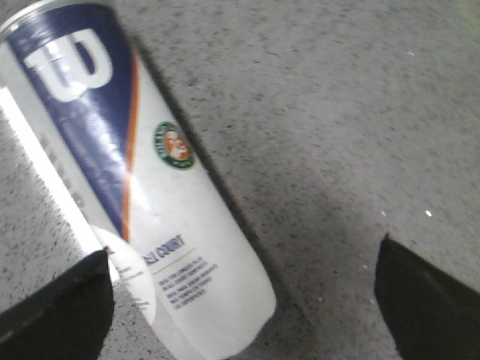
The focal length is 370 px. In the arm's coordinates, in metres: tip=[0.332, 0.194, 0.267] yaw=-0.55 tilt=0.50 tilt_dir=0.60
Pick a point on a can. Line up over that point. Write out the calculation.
Can: pixel (77, 79)
Spot straight below the gripper: (215, 248)
Error right in the picture ≈ -0.064 m
Error up in the picture ≈ 0.081 m
Picture right, in the arm's axes = (cos(yaw), sin(yaw)) = (cos(-0.55), sin(-0.55)) = (0.853, -0.523)
Picture up, in the arm's axes = (-sin(yaw), cos(yaw)) = (0.523, 0.853)
Move = error right × picture right + error up × picture up = -0.064 × (0.853, -0.523) + 0.081 × (0.523, 0.853) = (-0.012, 0.103) m
New position = tip + move = (0.332, 0.194) + (-0.012, 0.103) = (0.320, 0.297) m
Length of the move = √((-0.012)² + 0.103²) = 0.104 m
Lined up to begin with (within 0.02 m)? 0.104 ≥ 0.02, so no
